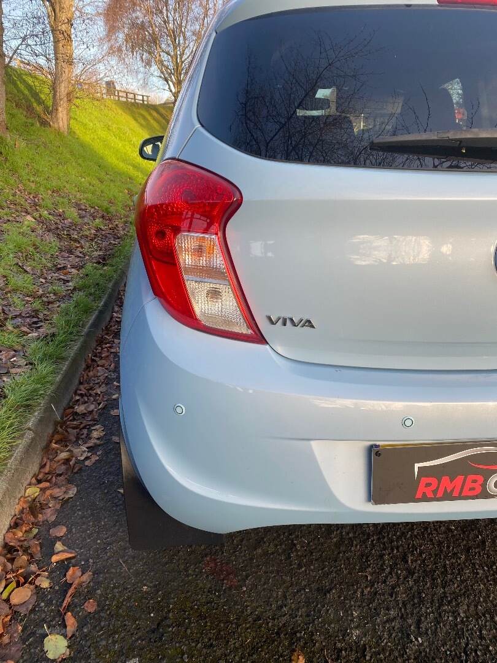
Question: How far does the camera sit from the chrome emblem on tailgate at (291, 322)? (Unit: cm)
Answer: 120 centimetres

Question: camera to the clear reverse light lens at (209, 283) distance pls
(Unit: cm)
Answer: 121 centimetres

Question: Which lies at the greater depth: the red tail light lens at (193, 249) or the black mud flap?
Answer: the black mud flap

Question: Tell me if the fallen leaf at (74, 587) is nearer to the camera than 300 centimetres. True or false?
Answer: true

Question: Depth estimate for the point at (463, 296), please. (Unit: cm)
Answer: 117 centimetres

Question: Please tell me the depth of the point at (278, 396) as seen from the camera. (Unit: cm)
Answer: 117 centimetres

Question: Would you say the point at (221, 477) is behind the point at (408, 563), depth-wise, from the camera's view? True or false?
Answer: false

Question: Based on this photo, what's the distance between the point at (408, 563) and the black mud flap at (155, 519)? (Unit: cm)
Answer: 63 centimetres

